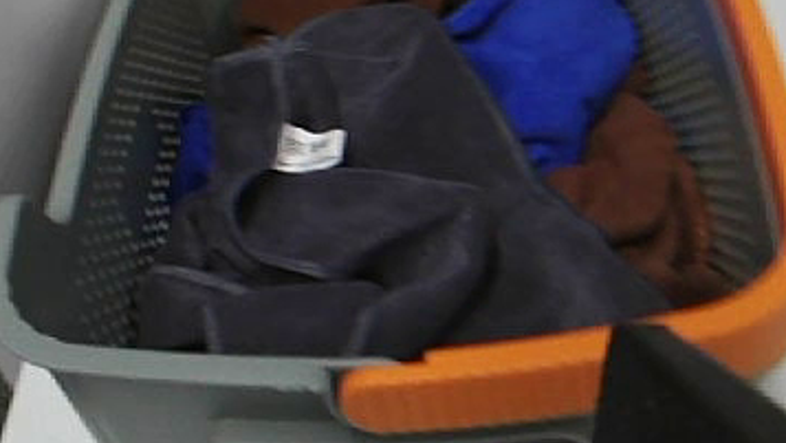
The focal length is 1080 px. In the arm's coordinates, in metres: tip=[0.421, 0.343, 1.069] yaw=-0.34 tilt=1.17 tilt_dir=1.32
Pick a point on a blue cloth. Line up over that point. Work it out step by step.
Blue cloth: pixel (551, 47)
Going straight down, the gripper lands: below the picture
Offset right in the picture ≈ 0.094 m
Offset up in the picture ≈ 0.346 m
Picture right, in the arm's axes = (cos(yaw), sin(yaw)) = (cos(-0.34), sin(-0.34)) = (0.943, -0.333)
Picture up, in the arm's axes = (-sin(yaw), cos(yaw)) = (0.333, 0.943)
Move = offset right * picture right + offset up * picture up = 0.094 * (0.943, -0.333) + 0.346 * (0.333, 0.943) = (0.204, 0.295) m
Goal = tip + move = (0.421, 0.343) + (0.204, 0.295) = (0.625, 0.638) m
Distance to move = sqrt(0.204^2 + 0.295^2) = 0.359 m
Lined up before the move (within 0.02 m)? 0.359 >= 0.02, so no
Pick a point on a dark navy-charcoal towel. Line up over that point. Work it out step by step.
Dark navy-charcoal towel: pixel (355, 203)
Going straight down, the gripper lands: below the picture
Offset right in the picture ≈ -0.007 m
Offset up in the picture ≈ 0.232 m
Picture right, in the arm's axes = (cos(yaw), sin(yaw)) = (cos(-0.34), sin(-0.34)) = (0.943, -0.333)
Picture up, in the arm's axes = (-sin(yaw), cos(yaw)) = (0.333, 0.943)
Move = offset right * picture right + offset up * picture up = -0.007 * (0.943, -0.333) + 0.232 * (0.333, 0.943) = (0.071, 0.221) m
Goal = tip + move = (0.421, 0.343) + (0.071, 0.221) = (0.492, 0.564) m
Distance to move = sqrt(0.071^2 + 0.221^2) = 0.232 m
Lined up before the move (within 0.02 m)? 0.232 >= 0.02, so no
